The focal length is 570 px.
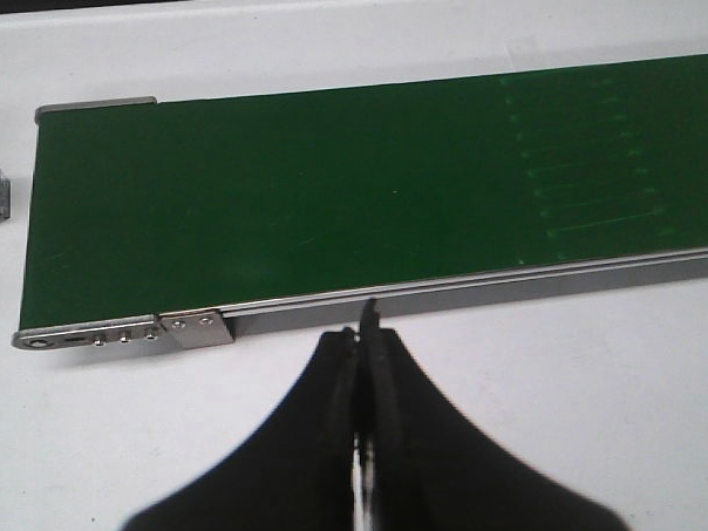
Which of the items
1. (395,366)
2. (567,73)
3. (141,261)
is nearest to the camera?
(395,366)

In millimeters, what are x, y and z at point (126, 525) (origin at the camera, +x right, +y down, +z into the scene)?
(-20, 22, 51)

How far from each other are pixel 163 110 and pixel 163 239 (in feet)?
0.314

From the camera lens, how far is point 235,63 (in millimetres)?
489

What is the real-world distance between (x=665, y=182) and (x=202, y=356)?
330mm

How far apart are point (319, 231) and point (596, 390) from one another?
21.8 centimetres

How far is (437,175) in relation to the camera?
0.375 metres

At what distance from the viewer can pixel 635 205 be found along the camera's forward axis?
0.373 metres

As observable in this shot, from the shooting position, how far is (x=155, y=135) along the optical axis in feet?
1.238

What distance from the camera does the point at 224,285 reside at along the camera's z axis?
1.118 feet

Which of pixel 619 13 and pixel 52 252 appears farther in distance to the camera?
pixel 619 13

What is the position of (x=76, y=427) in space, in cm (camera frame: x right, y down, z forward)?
(-17.6, 10.3, 37.5)

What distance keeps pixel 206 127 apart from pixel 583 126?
25.7cm

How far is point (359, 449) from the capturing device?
10.0 centimetres

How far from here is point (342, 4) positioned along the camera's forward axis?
1.707 feet

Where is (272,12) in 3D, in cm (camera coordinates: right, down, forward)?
(-7.4, -22.9, 51.2)

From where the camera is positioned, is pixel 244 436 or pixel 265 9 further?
pixel 265 9

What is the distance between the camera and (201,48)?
0.493 meters

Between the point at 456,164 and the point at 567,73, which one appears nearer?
the point at 456,164

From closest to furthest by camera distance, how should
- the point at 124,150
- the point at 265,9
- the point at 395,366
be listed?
the point at 395,366 → the point at 124,150 → the point at 265,9

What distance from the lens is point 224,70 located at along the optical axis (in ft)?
1.594

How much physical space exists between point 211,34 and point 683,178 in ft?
1.286

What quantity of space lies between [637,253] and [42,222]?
366 millimetres
